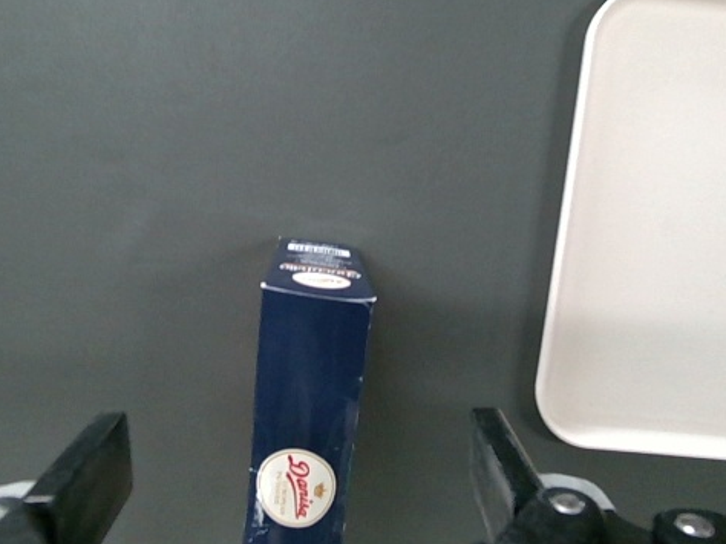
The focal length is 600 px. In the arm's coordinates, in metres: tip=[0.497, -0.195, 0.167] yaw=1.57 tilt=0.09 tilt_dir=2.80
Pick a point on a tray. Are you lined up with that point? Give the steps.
Tray: at (700, 230)
Where the gripper would land: (298, 365)
Offset right in the picture ≈ 0.214 m
Offset up in the picture ≈ 0.032 m
Picture right, in the arm's axes = (cos(yaw), sin(yaw)) = (cos(1.57), sin(1.57)) = (0.001, 1.000)
Picture up, in the arm's axes = (-sin(yaw), cos(yaw)) = (-1.000, 0.001)
Move = offset right · picture right + offset up · picture up = 0.214 · (0.001, 1.000) + 0.032 · (-1.000, 0.001) = (-0.032, 0.214) m
Goal = tip + move = (0.497, -0.195) + (-0.032, 0.214) = (0.465, 0.019) m
Length of the move = √((-0.032)² + 0.214²) = 0.216 m
Lined up (within 0.02 m)? 0.216 ≥ 0.02, so no
